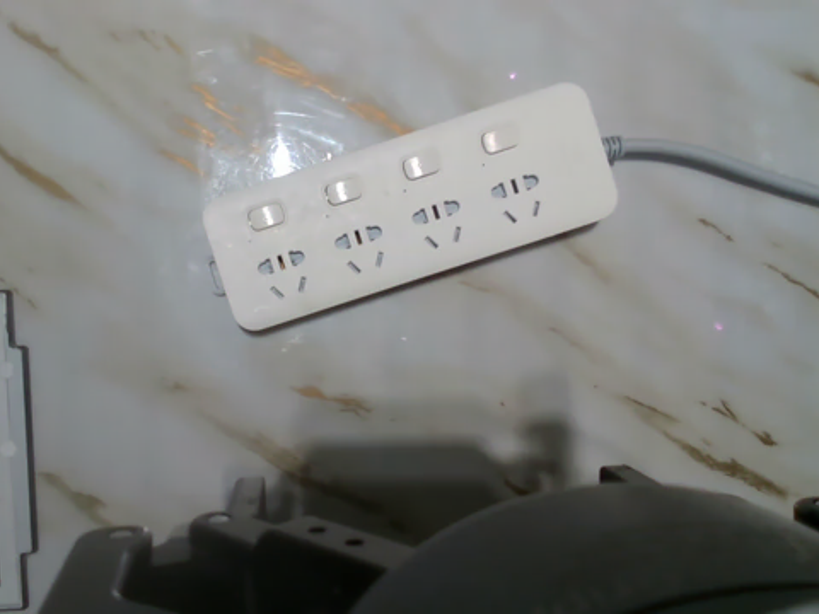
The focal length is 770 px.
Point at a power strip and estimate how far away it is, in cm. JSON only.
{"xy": [470, 188], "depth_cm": 39.7}
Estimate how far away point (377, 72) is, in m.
0.424
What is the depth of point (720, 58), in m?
0.422
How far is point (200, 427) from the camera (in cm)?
42.8
